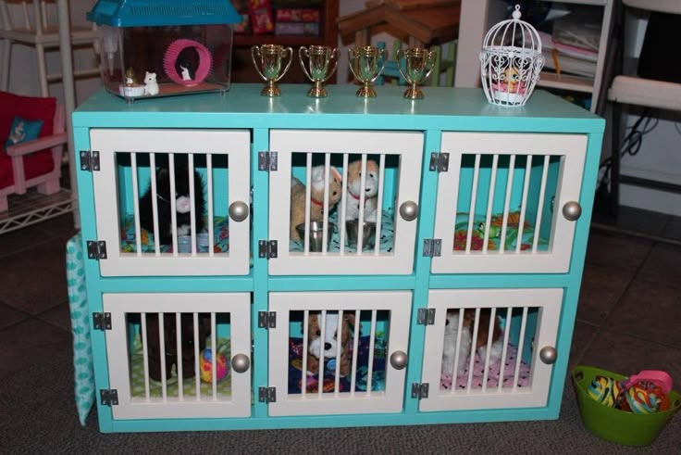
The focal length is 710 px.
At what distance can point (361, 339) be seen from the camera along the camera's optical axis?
162 centimetres

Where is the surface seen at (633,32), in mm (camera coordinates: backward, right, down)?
(-2385, 979, -650)

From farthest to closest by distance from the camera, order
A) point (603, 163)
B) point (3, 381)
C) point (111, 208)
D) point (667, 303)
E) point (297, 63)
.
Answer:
point (297, 63) > point (603, 163) > point (667, 303) > point (3, 381) > point (111, 208)

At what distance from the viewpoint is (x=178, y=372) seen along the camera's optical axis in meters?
1.39

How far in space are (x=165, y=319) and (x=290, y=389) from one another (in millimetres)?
294

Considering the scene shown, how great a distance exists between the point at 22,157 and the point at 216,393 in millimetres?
1263

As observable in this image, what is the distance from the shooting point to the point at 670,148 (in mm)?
2684

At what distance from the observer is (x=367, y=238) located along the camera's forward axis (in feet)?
4.69

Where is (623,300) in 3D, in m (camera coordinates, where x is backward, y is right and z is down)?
(-2.07, 0.82, 0.21)

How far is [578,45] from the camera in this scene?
2.29 meters

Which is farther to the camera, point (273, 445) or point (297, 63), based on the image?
point (297, 63)

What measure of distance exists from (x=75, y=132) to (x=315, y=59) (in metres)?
0.45

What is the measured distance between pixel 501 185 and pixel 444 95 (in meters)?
0.26

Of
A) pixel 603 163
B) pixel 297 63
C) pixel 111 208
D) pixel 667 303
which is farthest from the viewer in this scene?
pixel 297 63

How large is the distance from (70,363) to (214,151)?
74cm

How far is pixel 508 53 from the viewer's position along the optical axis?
1.34 meters

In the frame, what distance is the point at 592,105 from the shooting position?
2.22 m

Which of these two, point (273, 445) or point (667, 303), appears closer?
point (273, 445)

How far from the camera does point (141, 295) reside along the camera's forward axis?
1304 mm

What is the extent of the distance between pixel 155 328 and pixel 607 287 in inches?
54.1

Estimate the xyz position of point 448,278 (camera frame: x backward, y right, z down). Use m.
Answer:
(-1.36, 0.20, 0.10)

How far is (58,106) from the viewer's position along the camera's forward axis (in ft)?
7.88

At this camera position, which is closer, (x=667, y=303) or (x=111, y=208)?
(x=111, y=208)
